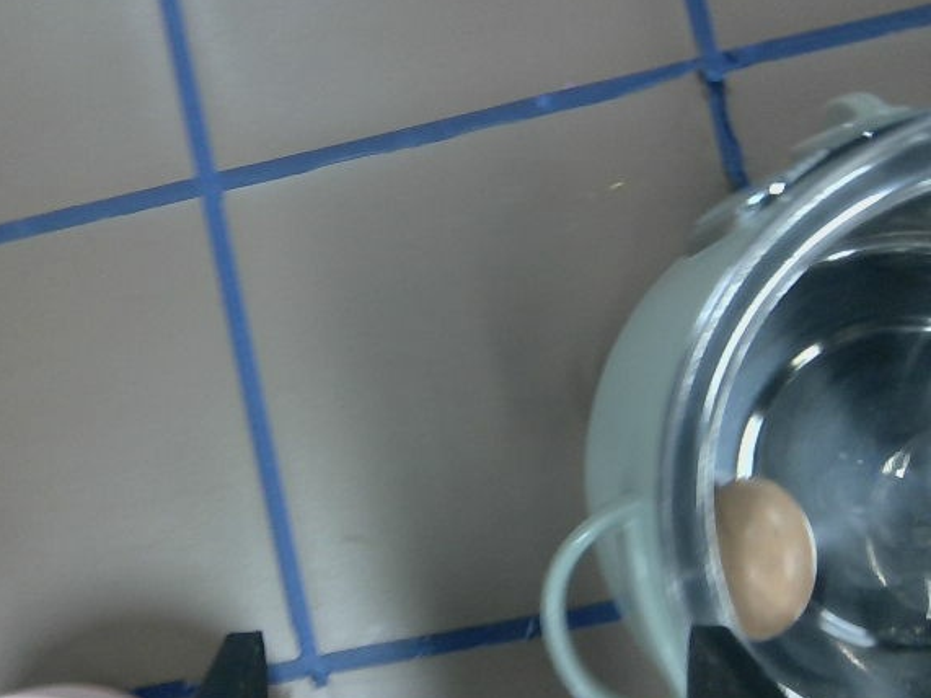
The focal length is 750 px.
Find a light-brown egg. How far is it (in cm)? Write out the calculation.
Pixel: (765, 540)
Opposite edges: (754, 480), (782, 631)
Apparent span = √((782 - 754)² + (631 - 480)²) = 154 px
True span ≈ 5.4 cm
Distance = focal length · true span / apparent span = 750 · 5.4 / 154 = 26.3 cm
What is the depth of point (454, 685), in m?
0.35
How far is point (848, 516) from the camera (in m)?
0.30
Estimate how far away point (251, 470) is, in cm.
36.3
